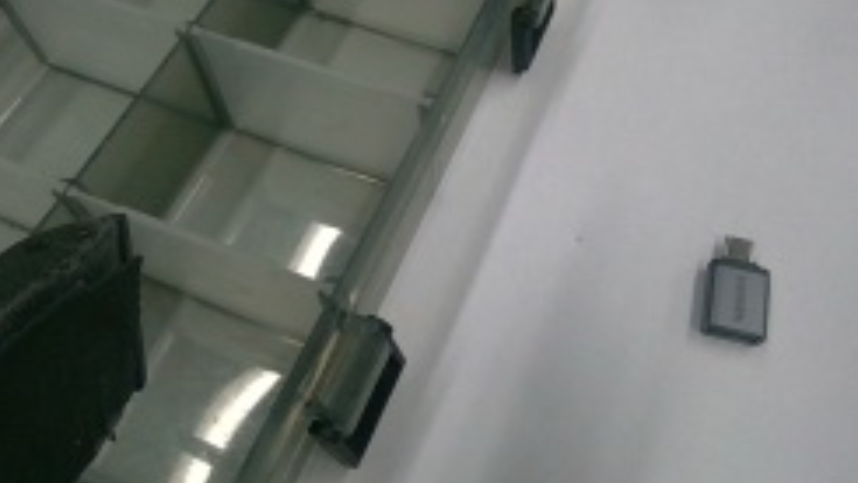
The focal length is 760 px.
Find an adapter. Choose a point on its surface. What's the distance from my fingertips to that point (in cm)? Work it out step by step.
Where the fingertips would meet: pixel (506, 243), depth ≈ 11.4 cm
Adapter: pixel (737, 295), depth ≈ 18.3 cm
Forward = object depth - fingertip depth = 18.3 - 11.4 = 6.9 cm
Right of the fingertips ≈ 6.2 cm
Down from the fingertips ≈ 1.7 cm
Straight-line distance = √(forward² + right² + down²) = √(6.9² + 6.2² + 1.7²) = 9.4 cm
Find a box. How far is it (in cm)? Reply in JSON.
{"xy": [134, 124], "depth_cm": 17.4}
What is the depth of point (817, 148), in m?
0.21
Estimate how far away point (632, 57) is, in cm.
23.0
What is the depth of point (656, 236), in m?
0.20
